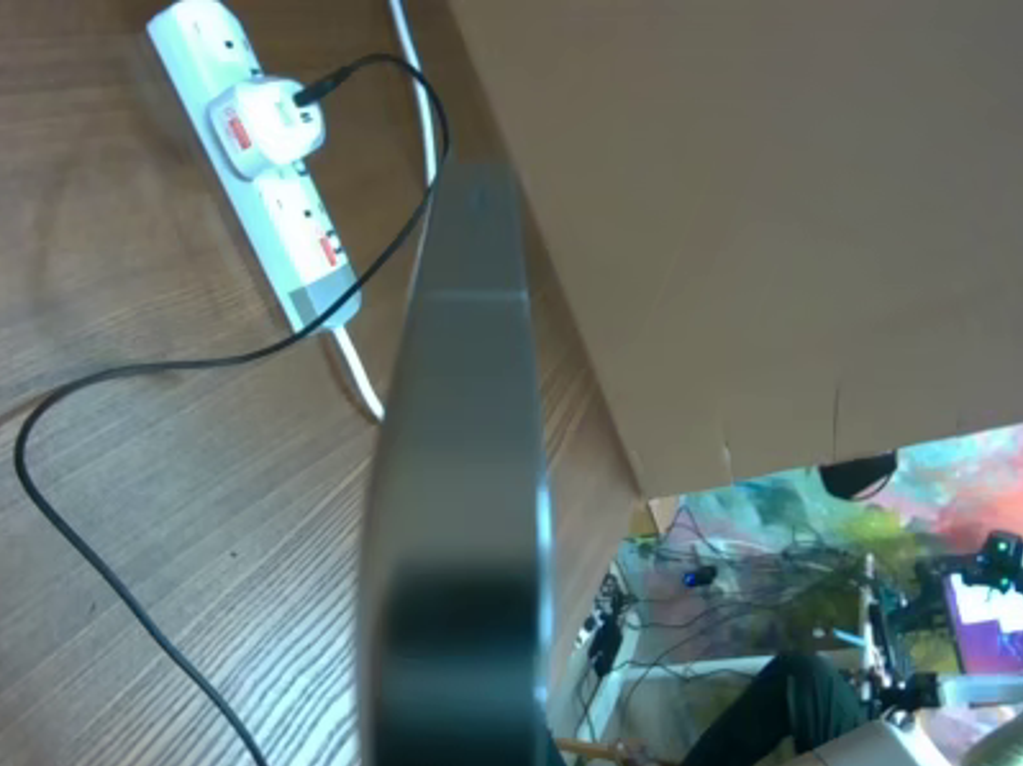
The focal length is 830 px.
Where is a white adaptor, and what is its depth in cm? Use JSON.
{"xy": [262, 131], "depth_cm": 46.7}
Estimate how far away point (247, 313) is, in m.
0.505
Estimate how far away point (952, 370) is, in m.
0.779
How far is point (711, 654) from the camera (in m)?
2.471
